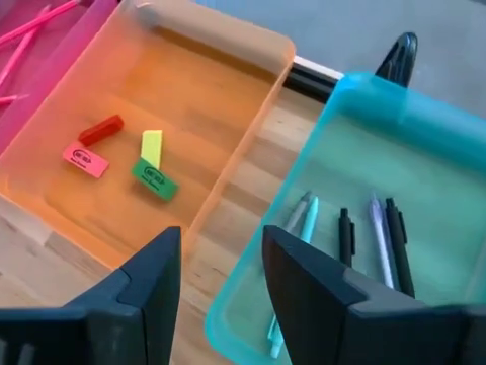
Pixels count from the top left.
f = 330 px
Input: What's the distance between the gripper's fingertips and the mint bin at 430,112?
Output: About 27.5 centimetres.
Input: Work out how far left or right the erasers at 88,159 is from the claw.
Output: It comes to 12.5 centimetres to the left.
Input: I want to know how far the erasers at 88,159 is from the camera.
Output: Around 35.0 centimetres.
